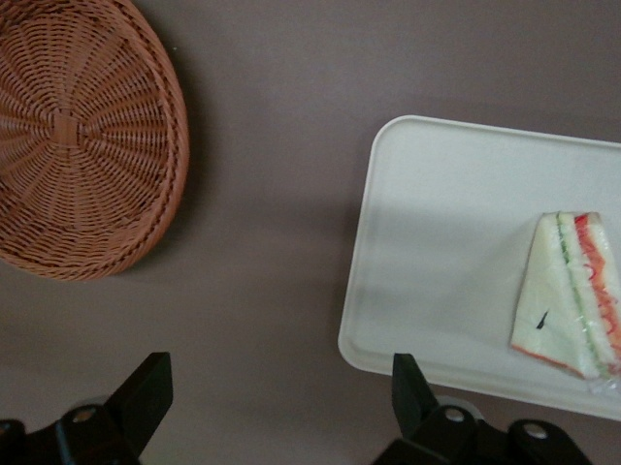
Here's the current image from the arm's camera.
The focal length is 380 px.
- Find the distance between the spot at pixel (x=380, y=124) and the camera. Answer in inches.
= 13.8
- Find the distance between the spot at pixel (x=495, y=309) and the camera. Answer in inches.
= 14.8
- Find the distance between the spot at pixel (x=136, y=26) and the camera. Answer in inches.
= 12.1
